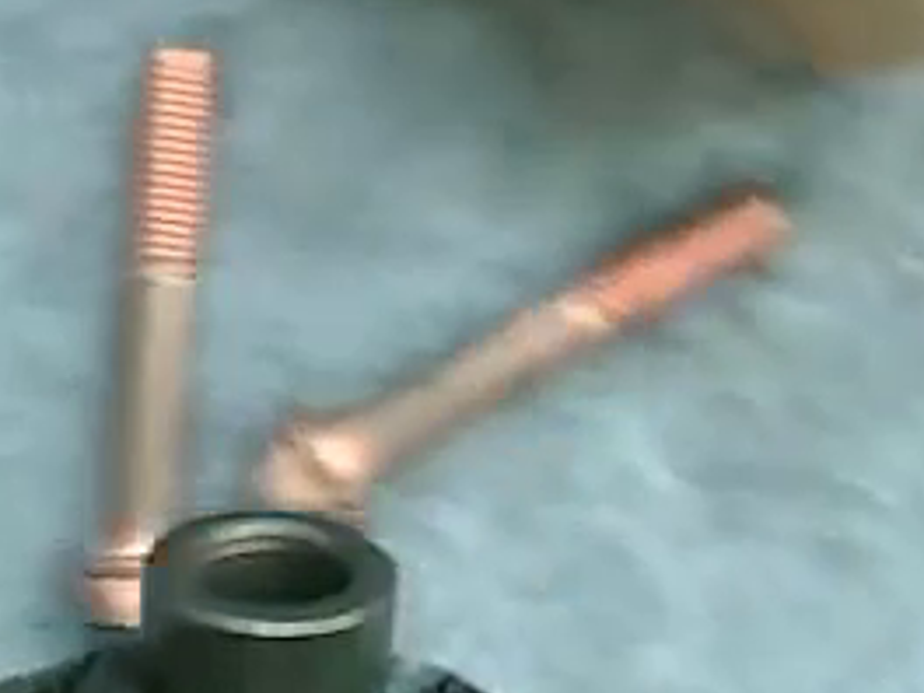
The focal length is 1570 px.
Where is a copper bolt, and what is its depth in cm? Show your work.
Position in the image: (327, 460)
Endpoints: (263, 500), (785, 236)
Span in the image = sqrt((785 - 263)^2 + (500 - 236)^2) = 585 px
True span: about 7.6 cm
Distance from the camera = focal length * true span / span in the image = 1570 * 7.6 / 585 = 20.4 cm
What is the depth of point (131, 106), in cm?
21.1
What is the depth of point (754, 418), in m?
0.21
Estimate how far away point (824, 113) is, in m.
0.21
